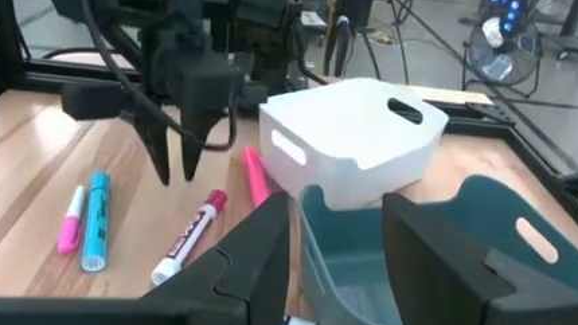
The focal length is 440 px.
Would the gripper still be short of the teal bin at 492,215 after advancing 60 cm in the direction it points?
No.

